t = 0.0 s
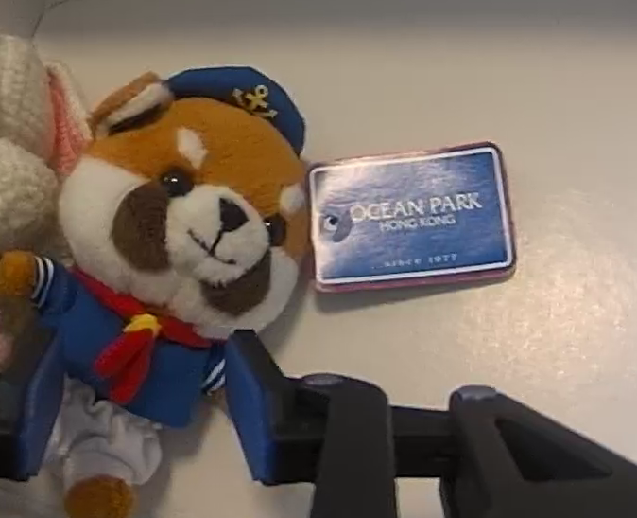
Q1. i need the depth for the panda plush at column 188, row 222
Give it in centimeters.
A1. 17.4cm

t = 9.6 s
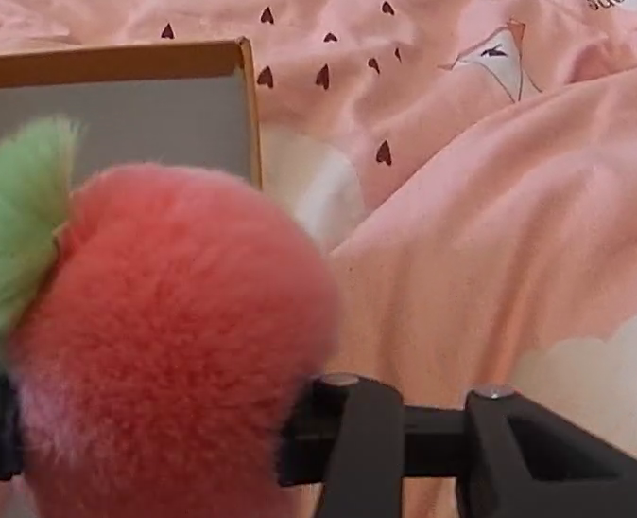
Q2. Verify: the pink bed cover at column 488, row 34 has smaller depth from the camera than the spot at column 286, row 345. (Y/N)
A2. N

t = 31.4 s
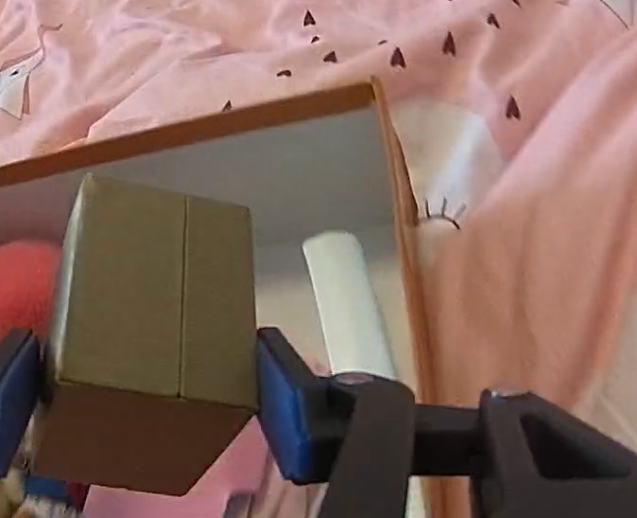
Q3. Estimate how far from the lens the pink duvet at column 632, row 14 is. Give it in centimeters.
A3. 44.5cm

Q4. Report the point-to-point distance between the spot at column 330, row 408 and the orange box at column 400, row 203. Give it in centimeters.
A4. 20.3cm

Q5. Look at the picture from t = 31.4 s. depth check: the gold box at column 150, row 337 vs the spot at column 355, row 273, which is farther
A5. the spot at column 355, row 273

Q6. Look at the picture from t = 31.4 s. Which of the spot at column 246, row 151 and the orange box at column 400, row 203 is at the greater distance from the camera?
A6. the spot at column 246, row 151

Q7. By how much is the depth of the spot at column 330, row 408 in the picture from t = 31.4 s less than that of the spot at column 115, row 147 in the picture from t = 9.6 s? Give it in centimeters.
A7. 20.4cm

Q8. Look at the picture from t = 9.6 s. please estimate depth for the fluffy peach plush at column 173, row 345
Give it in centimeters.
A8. 9.6cm

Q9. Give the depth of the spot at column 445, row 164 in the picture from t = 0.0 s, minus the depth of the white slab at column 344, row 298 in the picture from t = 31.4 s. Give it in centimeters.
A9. -12.9cm

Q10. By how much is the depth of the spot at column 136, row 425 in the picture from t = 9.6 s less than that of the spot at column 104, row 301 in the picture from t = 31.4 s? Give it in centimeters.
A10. 3.3cm

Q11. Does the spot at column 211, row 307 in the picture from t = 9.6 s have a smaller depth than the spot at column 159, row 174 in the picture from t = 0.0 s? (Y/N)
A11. Y

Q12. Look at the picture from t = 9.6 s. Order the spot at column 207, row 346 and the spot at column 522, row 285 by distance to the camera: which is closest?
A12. the spot at column 207, row 346

